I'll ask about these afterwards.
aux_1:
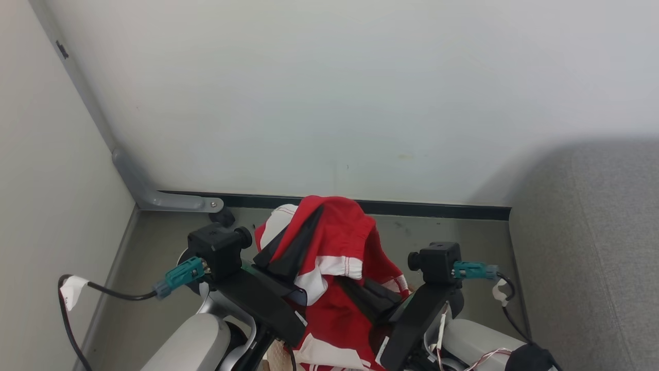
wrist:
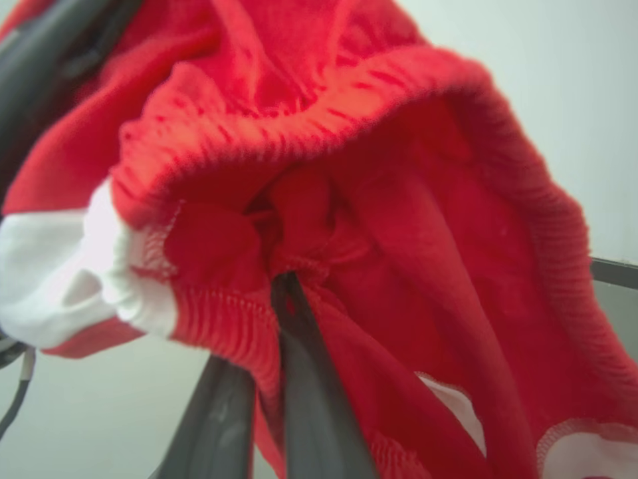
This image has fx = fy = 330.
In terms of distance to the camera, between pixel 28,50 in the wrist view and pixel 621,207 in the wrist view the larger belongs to pixel 621,207 in the wrist view.
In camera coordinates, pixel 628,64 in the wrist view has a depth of 39cm.
